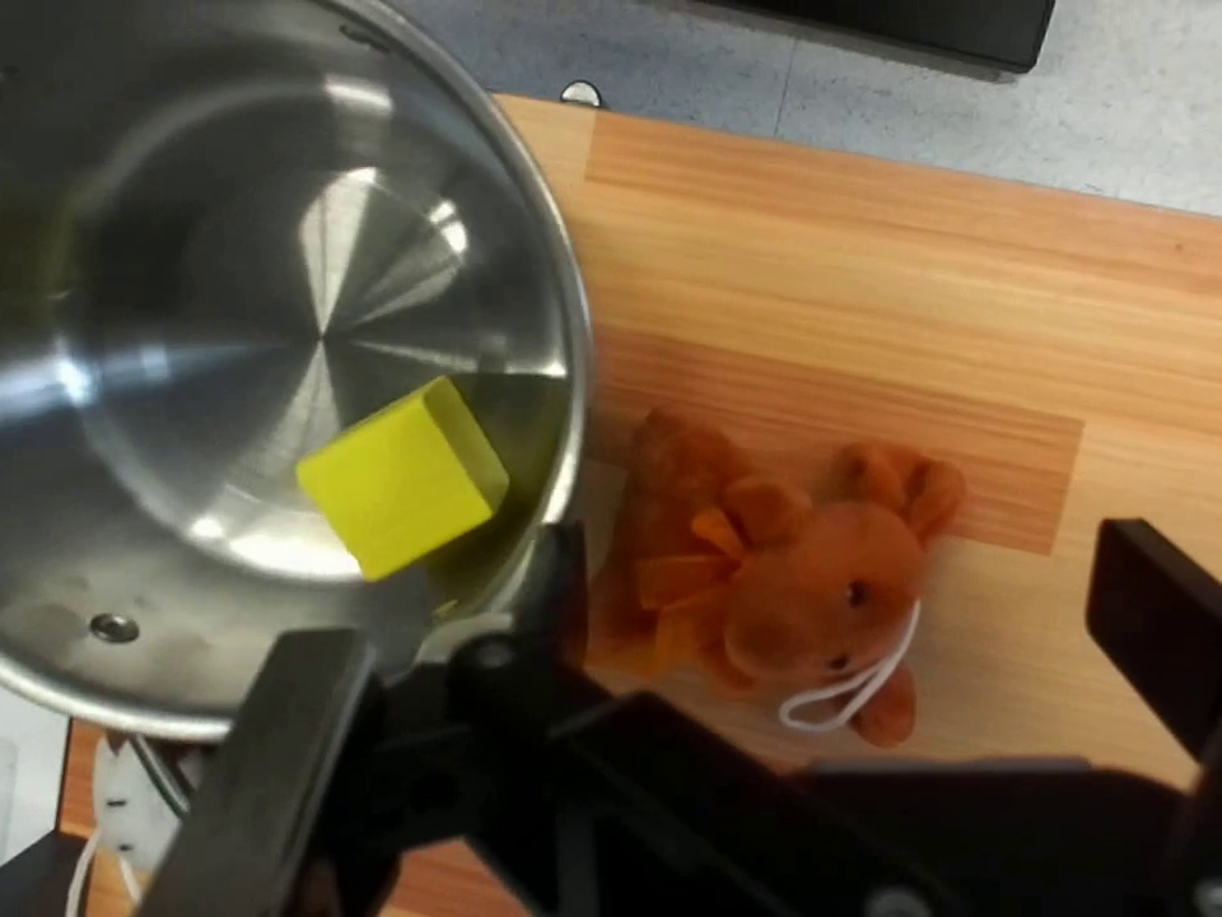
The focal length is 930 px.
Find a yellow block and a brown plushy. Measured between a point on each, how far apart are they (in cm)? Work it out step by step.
Yellow block: pixel (404, 482), depth ≈ 20.0 cm
Brown plushy: pixel (760, 583), depth ≈ 19.9 cm
Gap across the image ≈ 7.9 cm
Depth gap = 20.0 - 19.9 = 0.1 cm
Straight-line distance = sqrt(gap across the image^2 + depth gap^2) = sqrt(7.9^2 + 0.1^2) = 7.9 cm
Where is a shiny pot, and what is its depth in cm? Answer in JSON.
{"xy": [222, 233], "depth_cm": 22.4}
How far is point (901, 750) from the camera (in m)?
0.227
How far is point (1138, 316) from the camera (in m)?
0.209
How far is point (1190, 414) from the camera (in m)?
0.210
